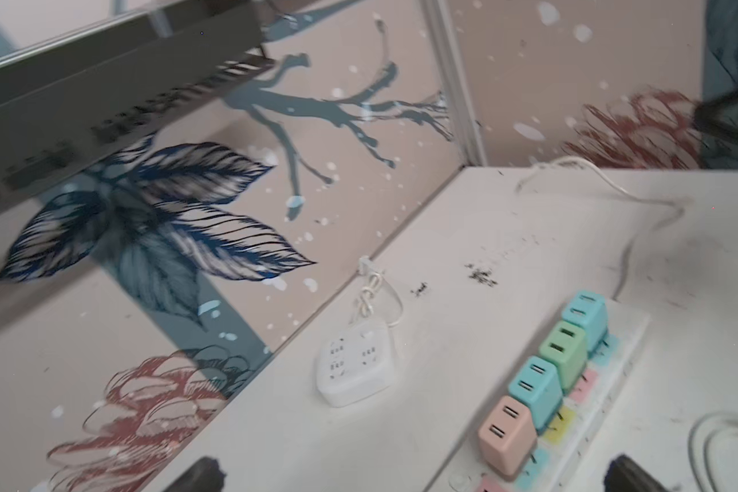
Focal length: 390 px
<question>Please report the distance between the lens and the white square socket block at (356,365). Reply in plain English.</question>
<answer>That's 461 mm.</answer>
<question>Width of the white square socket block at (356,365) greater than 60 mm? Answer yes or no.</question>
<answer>Yes.</answer>
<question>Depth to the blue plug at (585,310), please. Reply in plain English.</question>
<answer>343 mm from the camera.</answer>
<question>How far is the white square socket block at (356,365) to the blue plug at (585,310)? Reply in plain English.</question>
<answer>Just about 261 mm.</answer>
